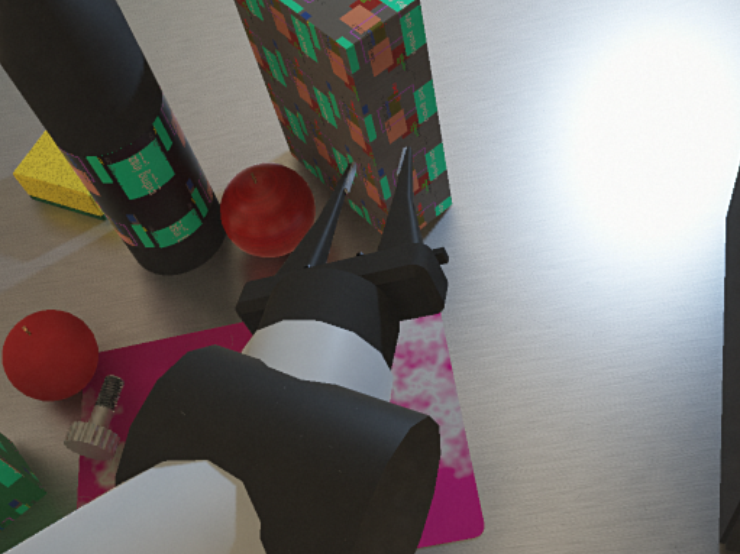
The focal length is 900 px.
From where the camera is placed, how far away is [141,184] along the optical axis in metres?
0.67

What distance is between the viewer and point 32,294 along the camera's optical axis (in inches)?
30.92

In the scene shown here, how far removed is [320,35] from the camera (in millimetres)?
585

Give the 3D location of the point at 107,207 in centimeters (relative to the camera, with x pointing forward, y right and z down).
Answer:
(69.9, -20.5, -5.4)

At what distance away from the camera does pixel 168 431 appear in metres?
0.38

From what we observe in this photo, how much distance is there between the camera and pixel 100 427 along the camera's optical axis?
658mm

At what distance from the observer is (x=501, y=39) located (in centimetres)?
85.6

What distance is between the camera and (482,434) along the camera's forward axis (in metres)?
0.64

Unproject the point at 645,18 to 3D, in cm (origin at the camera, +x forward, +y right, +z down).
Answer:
(83.8, 25.2, -23.7)

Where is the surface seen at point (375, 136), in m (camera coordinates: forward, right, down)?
(0.637, 0.004, -0.099)

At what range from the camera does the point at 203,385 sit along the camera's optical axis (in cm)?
39.5

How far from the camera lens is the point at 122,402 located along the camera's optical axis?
0.71m
